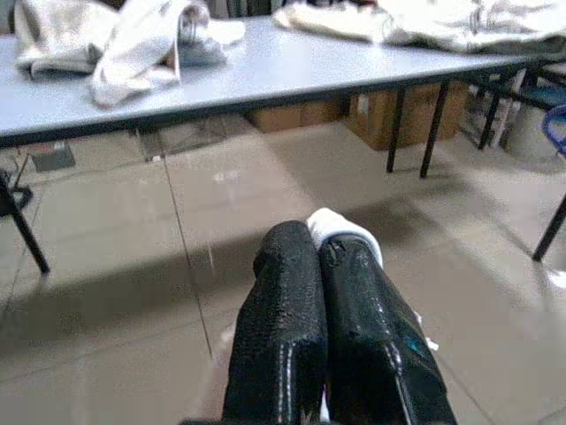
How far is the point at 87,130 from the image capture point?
1.517ft

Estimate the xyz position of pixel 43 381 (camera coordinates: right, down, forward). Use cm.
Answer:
(-59.9, 41.4, 89.5)

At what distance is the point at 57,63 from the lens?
1.864 ft

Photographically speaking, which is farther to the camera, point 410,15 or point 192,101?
point 410,15

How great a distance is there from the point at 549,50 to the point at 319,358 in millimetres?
842

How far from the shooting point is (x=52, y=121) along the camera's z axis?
446 millimetres

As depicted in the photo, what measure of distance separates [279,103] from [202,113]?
0.380ft

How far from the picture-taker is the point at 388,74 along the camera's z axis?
57.8 centimetres

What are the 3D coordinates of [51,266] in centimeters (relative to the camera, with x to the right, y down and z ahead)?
(-78.0, 17.5, 120.1)

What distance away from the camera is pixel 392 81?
58.2cm

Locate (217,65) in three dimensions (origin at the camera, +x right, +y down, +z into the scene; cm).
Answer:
(-11.7, -25.8, 62.1)

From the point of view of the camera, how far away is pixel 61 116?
456 millimetres

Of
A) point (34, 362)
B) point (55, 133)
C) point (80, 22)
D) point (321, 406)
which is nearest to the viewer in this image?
point (321, 406)

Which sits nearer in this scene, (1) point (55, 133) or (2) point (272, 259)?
(2) point (272, 259)

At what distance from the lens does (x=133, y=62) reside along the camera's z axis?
19.85 inches

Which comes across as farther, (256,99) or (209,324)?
(209,324)

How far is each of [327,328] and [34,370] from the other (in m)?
1.130

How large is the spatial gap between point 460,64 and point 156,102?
1.718 ft

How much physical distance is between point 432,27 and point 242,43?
0.392 meters

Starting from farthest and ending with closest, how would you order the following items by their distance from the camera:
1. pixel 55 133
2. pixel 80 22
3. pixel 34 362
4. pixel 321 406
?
pixel 34 362
pixel 80 22
pixel 55 133
pixel 321 406

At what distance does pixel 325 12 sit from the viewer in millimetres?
910

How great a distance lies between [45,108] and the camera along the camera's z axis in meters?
0.473

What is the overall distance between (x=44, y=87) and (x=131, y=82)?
167 mm
